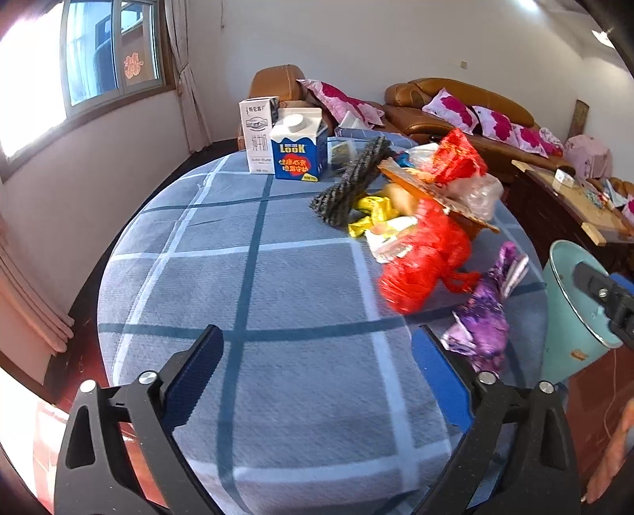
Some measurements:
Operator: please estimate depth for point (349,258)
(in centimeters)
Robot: 23.9 centimeters.
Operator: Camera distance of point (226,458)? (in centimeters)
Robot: 10.2 centimeters.
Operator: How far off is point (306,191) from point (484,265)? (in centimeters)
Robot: 25.0 centimeters.
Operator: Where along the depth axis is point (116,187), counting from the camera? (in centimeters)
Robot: 112.2 centimeters.
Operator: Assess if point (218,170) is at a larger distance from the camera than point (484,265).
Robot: Yep.
